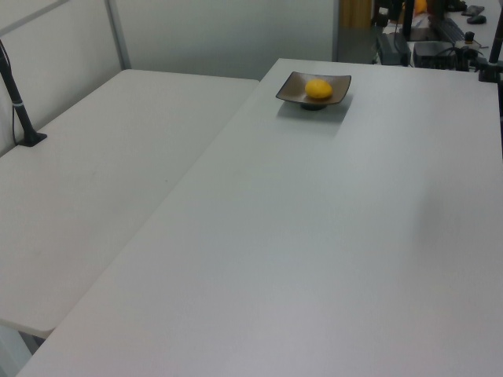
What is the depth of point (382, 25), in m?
0.984
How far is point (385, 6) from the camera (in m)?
0.950
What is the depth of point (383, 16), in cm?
96.8
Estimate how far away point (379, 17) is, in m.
0.974
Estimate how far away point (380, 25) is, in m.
0.987
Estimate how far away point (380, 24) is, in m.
0.985
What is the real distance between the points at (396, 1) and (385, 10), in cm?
10.1
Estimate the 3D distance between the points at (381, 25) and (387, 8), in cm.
3.8
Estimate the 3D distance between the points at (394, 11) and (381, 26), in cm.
9.4
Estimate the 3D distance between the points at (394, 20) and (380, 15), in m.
0.103
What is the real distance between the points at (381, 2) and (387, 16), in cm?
3.8
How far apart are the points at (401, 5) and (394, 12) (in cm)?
1.9
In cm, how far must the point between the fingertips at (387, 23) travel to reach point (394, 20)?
4.4
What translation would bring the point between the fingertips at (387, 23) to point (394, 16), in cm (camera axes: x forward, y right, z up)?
2.9, 2.4, 2.4
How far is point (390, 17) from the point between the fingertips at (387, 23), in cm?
4.5
